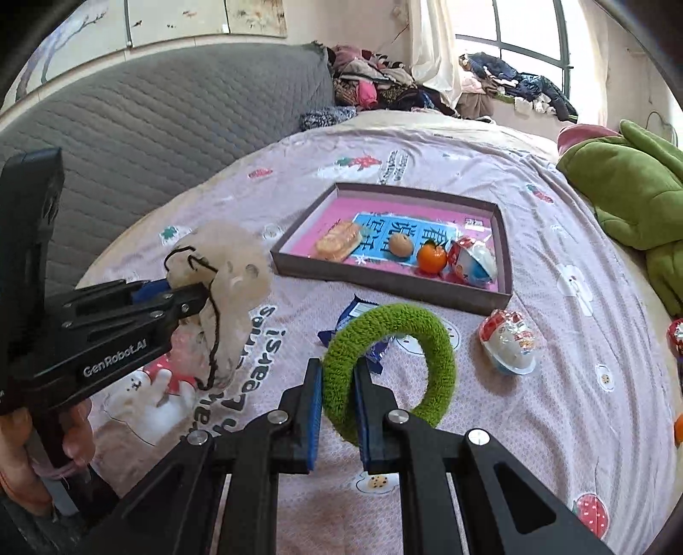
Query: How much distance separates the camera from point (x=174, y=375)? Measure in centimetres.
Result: 23.7 centimetres
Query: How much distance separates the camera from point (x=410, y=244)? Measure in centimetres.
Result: 32.0 centimetres
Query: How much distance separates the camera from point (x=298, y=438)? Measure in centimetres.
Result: 7.0 centimetres
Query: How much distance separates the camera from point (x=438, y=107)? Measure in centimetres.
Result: 161.6 centimetres
